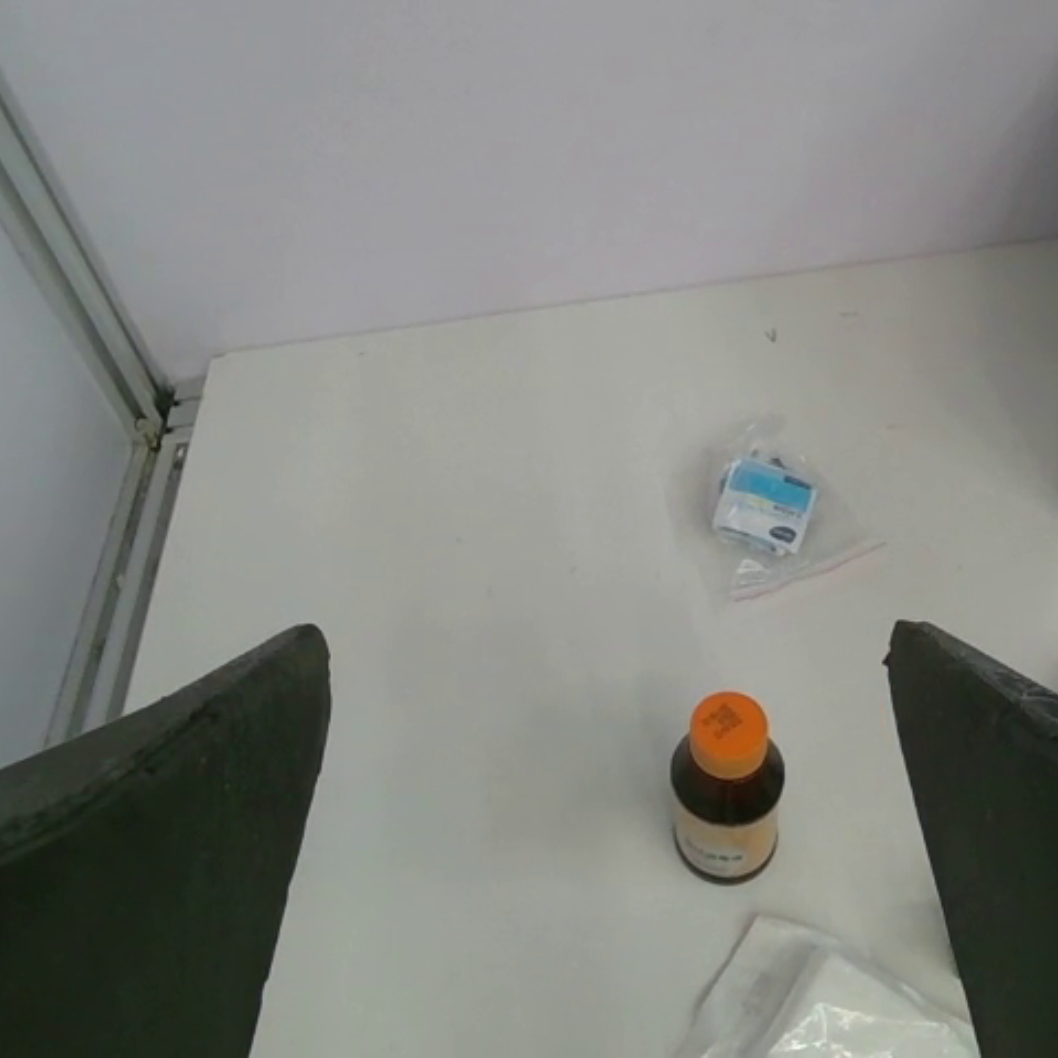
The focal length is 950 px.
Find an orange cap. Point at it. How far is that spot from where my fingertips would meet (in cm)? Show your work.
Where the fingertips would meet: pixel (609, 647), depth ≈ 14.9 cm
Orange cap: pixel (728, 732), depth ≈ 34.3 cm
Forward = object depth − fingertip depth = 34.3 − 14.9 = 19.4 cm
Right of the fingertips ≈ 4.0 cm
Down from the fingertips ≈ 5.3 cm
Distance = √(forward² + right² + down²) = √(19.4² + 4.0² + 5.3²) = 20.5 cm
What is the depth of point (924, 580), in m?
0.504
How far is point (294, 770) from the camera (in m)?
0.131
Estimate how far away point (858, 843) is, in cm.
41.1
